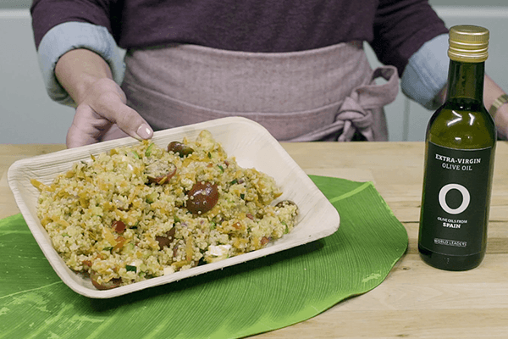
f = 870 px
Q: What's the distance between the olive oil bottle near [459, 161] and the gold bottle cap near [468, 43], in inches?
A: The distance is about 3.9 inches.
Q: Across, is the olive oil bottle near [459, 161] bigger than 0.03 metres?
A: Yes
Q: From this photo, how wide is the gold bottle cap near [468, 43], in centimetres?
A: I'd put it at 3.1 centimetres.
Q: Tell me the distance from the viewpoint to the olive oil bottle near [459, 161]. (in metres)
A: I'd say 0.725 metres.
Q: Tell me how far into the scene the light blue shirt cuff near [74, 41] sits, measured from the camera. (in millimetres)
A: Maybe 998 millimetres.
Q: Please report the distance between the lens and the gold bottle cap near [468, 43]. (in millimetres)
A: The depth is 693 millimetres.
